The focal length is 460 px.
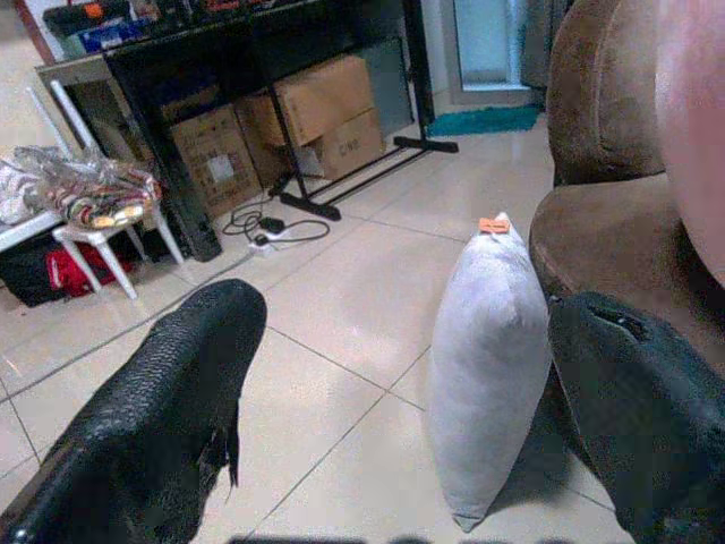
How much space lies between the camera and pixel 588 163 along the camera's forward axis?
68.5cm

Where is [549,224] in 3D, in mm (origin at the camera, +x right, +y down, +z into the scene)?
(248, -65, 642)

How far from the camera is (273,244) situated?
1.55m

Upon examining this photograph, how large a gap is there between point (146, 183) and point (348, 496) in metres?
1.09

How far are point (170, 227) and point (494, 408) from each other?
52.09 inches

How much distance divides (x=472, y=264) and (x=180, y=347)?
55.3 centimetres

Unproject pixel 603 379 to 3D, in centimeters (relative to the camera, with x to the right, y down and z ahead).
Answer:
(3.9, 1.8, 7.8)

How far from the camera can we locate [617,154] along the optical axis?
26.33 inches

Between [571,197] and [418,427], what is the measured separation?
47.7cm

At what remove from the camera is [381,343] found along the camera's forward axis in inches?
41.22

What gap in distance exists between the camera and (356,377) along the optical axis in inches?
38.48

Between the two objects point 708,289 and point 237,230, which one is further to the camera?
point 237,230

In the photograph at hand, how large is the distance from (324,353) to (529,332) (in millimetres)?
615

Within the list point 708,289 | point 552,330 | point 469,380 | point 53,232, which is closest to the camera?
point 552,330

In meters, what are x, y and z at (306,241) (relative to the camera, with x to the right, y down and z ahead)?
(-0.212, -0.098, 1.515)

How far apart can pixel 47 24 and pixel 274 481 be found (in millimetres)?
1622

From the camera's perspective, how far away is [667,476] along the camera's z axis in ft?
0.21

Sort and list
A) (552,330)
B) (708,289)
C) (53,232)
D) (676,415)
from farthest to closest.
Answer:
(53,232) > (708,289) > (552,330) > (676,415)

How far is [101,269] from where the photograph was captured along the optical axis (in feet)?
5.02

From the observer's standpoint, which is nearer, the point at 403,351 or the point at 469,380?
the point at 469,380

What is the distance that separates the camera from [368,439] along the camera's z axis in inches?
33.40

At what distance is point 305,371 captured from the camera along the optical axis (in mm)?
1024
